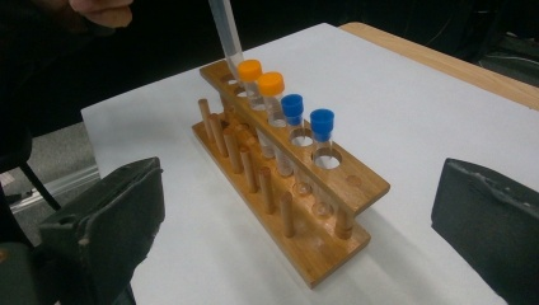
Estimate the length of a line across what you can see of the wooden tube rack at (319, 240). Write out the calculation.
Real size ≈ 24.8 cm
Edge pixels: (218, 62), (360, 250)
Size in the image = sqrt((360 - 218)^2 + (250 - 62)^2) = 236 px
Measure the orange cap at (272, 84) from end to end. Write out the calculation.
Real size ≈ 2.0 cm
Edge pixels: (258, 84), (284, 84)
Size in the image = 284 - 258 = 26 px
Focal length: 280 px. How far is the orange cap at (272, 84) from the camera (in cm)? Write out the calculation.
Distance from the camera = focal length * real size / size in the image = 280 * 2.0 / 26 = 21.5 cm
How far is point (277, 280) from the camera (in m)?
0.23
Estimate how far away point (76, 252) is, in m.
0.05
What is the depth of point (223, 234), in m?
0.26
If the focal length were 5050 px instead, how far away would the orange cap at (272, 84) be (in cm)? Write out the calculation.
Distance from the camera = focal length * real size / size in the image = 5050 * 2.0 / 26 = 388.5 cm
